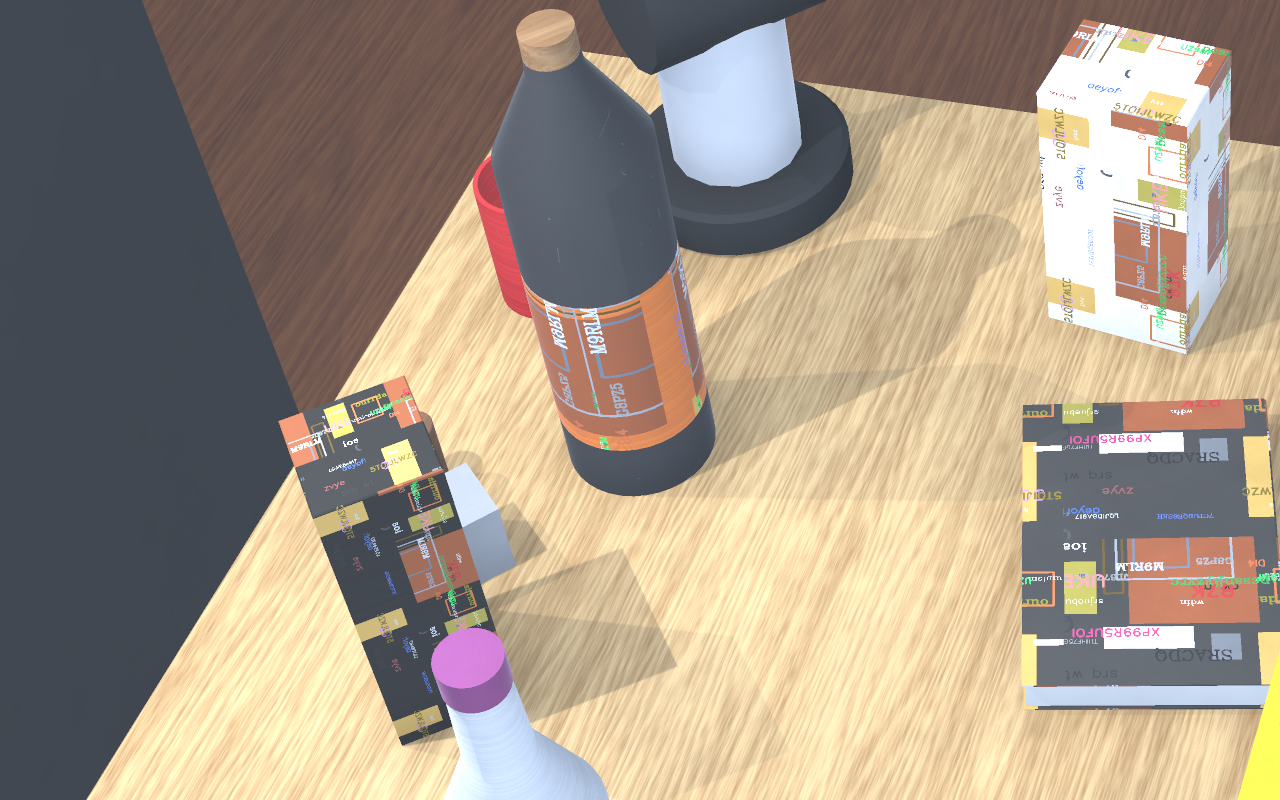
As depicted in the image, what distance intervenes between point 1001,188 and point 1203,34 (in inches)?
42.78

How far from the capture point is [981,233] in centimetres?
153.7

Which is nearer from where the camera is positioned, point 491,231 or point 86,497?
point 491,231

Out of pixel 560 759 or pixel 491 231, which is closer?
pixel 560 759

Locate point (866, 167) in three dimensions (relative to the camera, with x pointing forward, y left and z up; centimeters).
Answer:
(159.5, -14.6, 15.0)

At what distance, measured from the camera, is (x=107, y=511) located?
1963mm

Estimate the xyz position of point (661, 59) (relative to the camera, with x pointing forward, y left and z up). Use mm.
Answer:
(1442, -13, 199)

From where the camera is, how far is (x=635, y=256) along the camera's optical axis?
4.282ft

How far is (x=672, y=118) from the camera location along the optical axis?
153.7 cm

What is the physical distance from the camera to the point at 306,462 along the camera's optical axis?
122.4cm

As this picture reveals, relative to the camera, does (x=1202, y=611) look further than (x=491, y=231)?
No

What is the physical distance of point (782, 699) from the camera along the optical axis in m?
1.319

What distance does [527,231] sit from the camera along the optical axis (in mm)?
1296

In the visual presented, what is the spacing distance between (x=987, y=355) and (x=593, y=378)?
9.99 inches

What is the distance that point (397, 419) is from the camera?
1.234 meters

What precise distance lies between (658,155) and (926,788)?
0.356m

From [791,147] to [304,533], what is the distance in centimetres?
39.0
